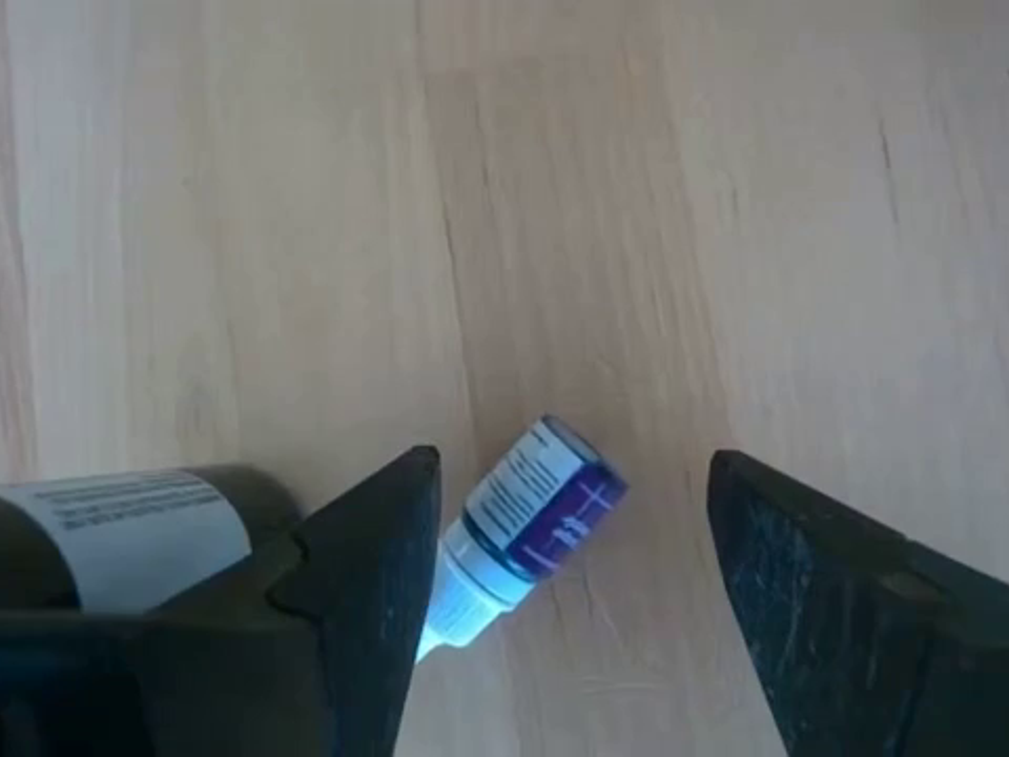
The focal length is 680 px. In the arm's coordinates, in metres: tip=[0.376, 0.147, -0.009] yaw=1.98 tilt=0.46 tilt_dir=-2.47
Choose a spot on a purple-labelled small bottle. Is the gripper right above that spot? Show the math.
Purple-labelled small bottle: at (551, 486)
Going straight down, the gripper lands at: (577, 496)
Offset right in the picture ≈ -0.003 m
Offset up in the picture ≈ 0.003 m
Picture right, in the arm's axes = (cos(yaw), sin(yaw)) = (cos(1.98), sin(1.98)) = (-0.398, 0.917)
Picture up, in the arm's axes = (-sin(yaw), cos(yaw)) = (-0.917, -0.398)
Move = offset right × picture right + offset up × picture up = -0.003 × (-0.398, 0.917) + 0.003 × (-0.917, -0.398) = (-0.002, -0.004) m
Goal = tip + move = (0.376, 0.147) + (-0.002, -0.004) = (0.374, 0.143) m
Distance to move = √((-0.002)² + (-0.004)²) = 0.004 m
Lined up (within 0.02 m)? 0.004 < 0.02, so yes
